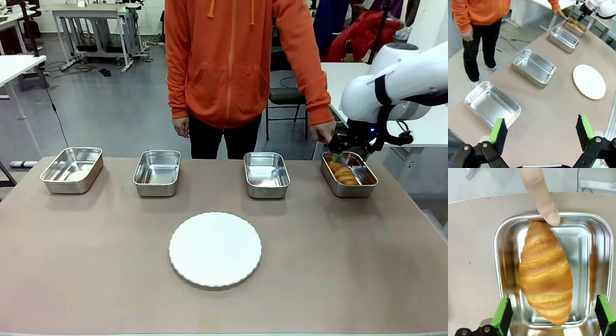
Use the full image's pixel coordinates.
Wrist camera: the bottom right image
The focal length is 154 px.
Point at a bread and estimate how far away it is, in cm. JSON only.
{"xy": [545, 272], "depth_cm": 17.3}
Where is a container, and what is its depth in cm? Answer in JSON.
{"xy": [603, 280], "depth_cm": 17.7}
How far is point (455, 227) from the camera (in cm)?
20.5
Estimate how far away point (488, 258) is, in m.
0.215
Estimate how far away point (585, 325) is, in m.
0.227
